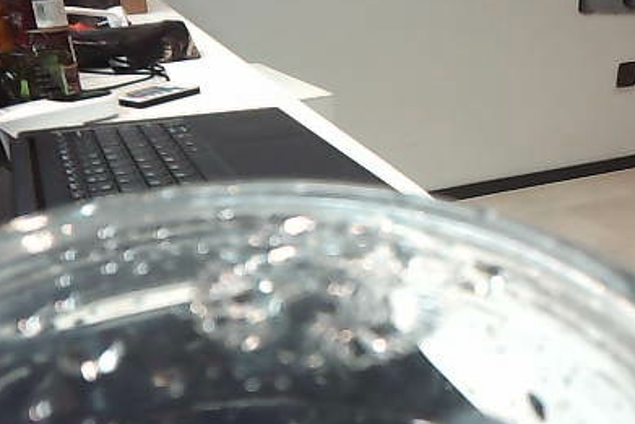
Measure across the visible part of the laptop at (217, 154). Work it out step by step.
True size ≈ 22.1 cm
Edge pixels: (14, 171), (329, 146)
Size in the image = √((329 - 14)² + (171 - 146)²) = 316 px
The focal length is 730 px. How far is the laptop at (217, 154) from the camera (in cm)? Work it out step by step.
Depth = focal length × true size / size in the image = 730 × 22.1 / 316 = 51.1 cm
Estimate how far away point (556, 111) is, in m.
2.49
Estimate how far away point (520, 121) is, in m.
2.44
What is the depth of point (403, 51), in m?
2.14
